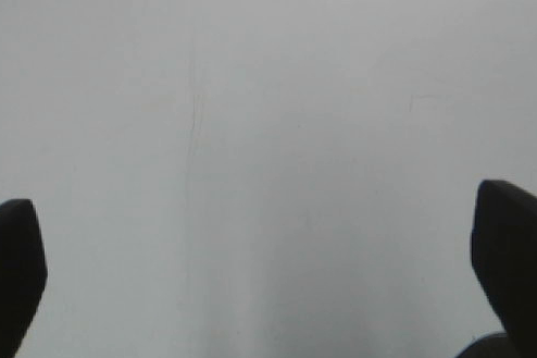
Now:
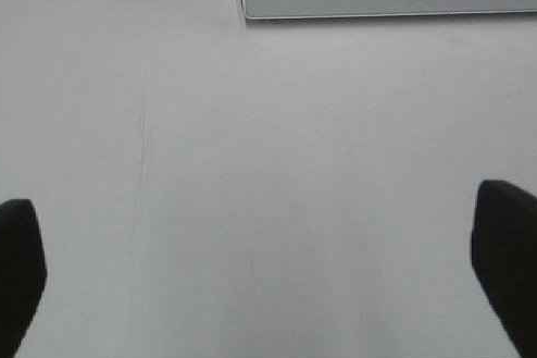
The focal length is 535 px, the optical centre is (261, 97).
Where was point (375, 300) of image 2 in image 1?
[438, 259]
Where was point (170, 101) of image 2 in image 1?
[220, 48]
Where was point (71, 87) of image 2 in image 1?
[119, 33]
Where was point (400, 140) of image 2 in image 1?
[467, 90]
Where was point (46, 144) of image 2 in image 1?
[96, 92]
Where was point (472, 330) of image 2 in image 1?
out of view
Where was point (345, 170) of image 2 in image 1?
[405, 121]
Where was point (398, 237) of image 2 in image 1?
[463, 194]
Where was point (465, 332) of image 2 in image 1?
hidden
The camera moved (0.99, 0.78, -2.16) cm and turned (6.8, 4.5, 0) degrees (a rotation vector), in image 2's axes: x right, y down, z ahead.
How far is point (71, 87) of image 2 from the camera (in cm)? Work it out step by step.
Same point in image 1: (119, 33)
Lens distortion: small
Without the rotation = (119, 33) rotated by (-6.8, -4.5, 0) degrees = (74, 96)
Parallax in y = 96 - 87 = 9 px, too small to triangulate
Depth by eye ≈ 47.0 cm
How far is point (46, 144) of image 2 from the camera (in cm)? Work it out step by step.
Same point in image 1: (96, 92)
Lens distortion: small
Without the rotation = (96, 92) rotated by (-6.8, -4.5, 0) degrees = (48, 157)
Parallax in y = 157 - 144 = 13 px
Pixels from centre = 157 - 97 = 60 px
Depth = (focal length × move down - pixels from centre × move ahead) / parallax = (535 × 0.78 - 60 × (-2.16)) / 13 = (417.3 - (-129.6)) / 13 = 546.9 / 13 = 42.1 cm
